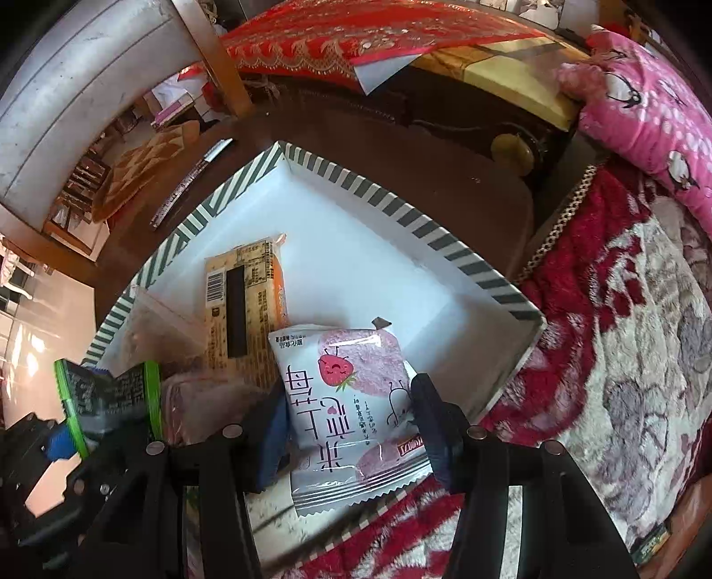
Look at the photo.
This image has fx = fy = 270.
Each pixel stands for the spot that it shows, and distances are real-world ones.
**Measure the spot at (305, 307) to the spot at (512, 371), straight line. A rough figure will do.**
roughly 12 centimeters

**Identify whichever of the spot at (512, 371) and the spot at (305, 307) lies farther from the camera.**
the spot at (305, 307)

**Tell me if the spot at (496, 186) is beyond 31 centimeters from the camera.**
nope

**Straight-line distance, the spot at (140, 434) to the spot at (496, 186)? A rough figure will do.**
roughly 28 centimeters

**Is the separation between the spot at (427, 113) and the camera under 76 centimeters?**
yep

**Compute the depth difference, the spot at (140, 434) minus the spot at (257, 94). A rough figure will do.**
roughly -61 centimeters

